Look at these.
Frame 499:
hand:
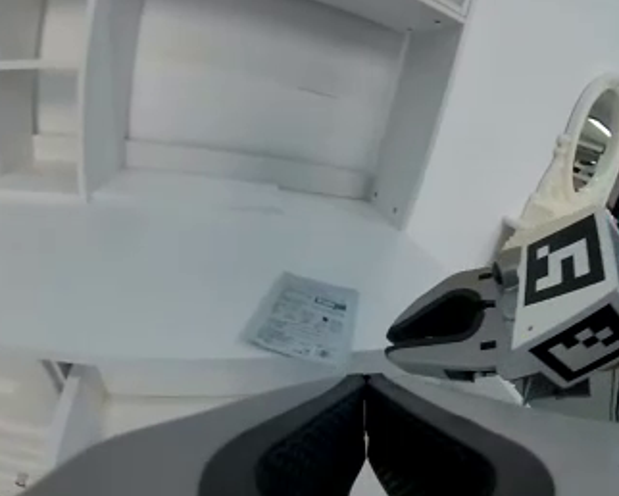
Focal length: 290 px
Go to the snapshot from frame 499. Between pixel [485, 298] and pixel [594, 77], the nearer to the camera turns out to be pixel [485, 298].
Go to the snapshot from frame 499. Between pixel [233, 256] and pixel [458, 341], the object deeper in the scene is pixel [233, 256].
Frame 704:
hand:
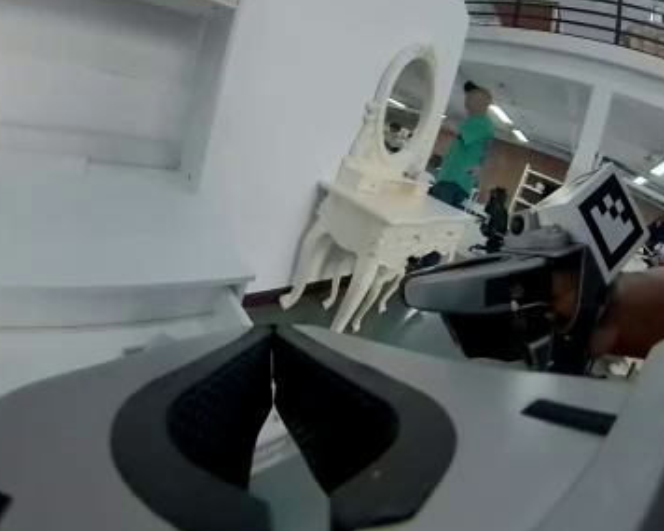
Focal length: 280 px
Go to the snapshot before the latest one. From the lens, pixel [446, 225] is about one hundred four centimetres away.
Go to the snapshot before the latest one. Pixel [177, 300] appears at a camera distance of thirty-four centimetres.
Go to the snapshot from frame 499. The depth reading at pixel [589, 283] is ten centimetres.
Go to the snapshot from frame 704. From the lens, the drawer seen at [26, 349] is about twenty-nine centimetres away.
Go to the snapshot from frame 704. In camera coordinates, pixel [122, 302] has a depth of forty centimetres.
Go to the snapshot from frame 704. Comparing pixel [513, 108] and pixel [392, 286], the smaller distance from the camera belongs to pixel [392, 286].
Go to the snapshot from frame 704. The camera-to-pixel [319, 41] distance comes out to eighty-nine centimetres.
